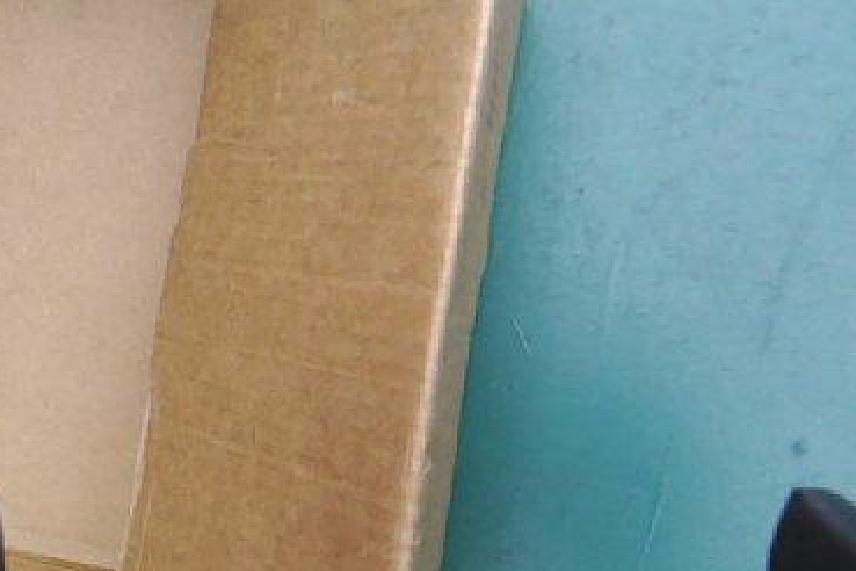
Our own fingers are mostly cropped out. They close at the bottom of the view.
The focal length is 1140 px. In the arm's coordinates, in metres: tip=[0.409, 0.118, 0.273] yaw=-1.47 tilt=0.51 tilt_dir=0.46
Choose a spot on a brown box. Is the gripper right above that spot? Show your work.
Brown box: pixel (121, 54)
Where the gripper would land: (509, 460)
Error right in the picture ≈ -0.112 m
Error up in the picture ≈ 0.113 m
Picture right, in the arm's axes = (cos(yaw), sin(yaw)) = (cos(-1.47), sin(-1.47)) = (0.101, -0.995)
Picture up, in the arm's axes = (-sin(yaw), cos(yaw)) = (0.995, 0.101)
Move = error right * picture right + error up * picture up = -0.112 * (0.101, -0.995) + 0.113 * (0.995, 0.101) = (0.101, 0.123) m
New position = tip + move = (0.409, 0.118) + (0.101, 0.123) = (0.510, 0.241) m
Distance to move = sqrt(0.101^2 + 0.123^2) = 0.159 m
Lined up (within 0.02 m)? 0.159 >= 0.02, so no
